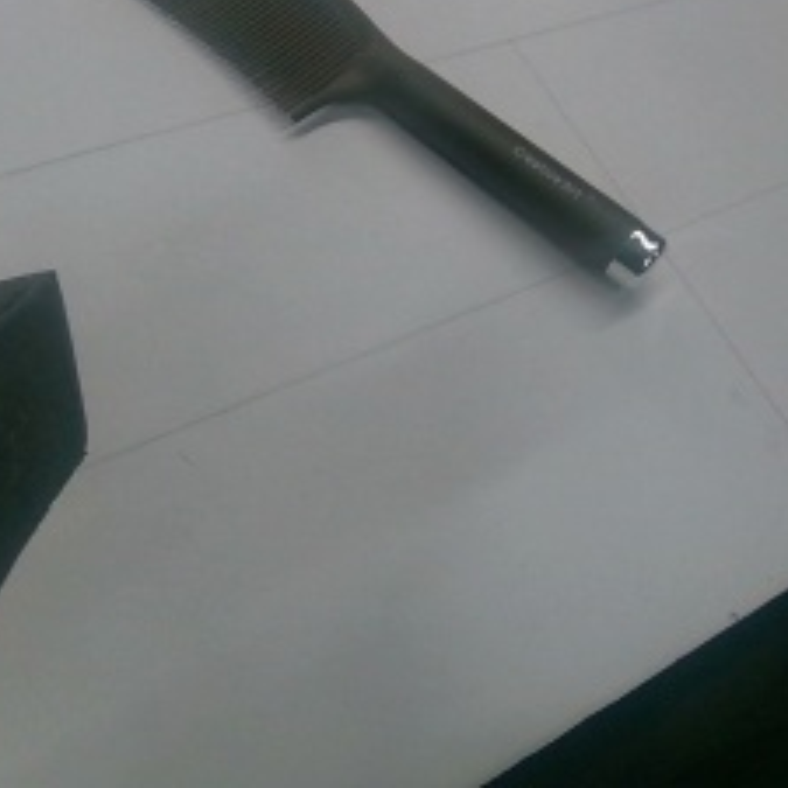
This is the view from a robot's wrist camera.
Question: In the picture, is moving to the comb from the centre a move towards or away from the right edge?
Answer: Away from

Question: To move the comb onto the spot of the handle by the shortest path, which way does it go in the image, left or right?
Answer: Right

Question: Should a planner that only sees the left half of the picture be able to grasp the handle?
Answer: No

